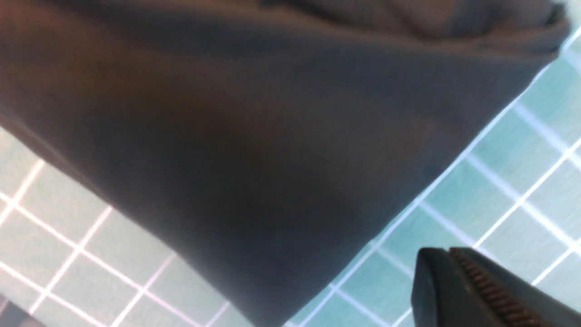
point [380, 84] to point [59, 235] dist (inches): 8.5
point [494, 185] to point [194, 207] dist (inches): 6.9
point [188, 228] to point [137, 235] dist (inches): 1.6
closest to lens, point [183, 111] or point [59, 235]: point [183, 111]
range to point [380, 84] (inches): 8.5
point [137, 235] distance from viewpoint (inches): 10.2
point [494, 185] distance to camera (inches): 9.7
depth to point [194, 207] (inches): 9.3
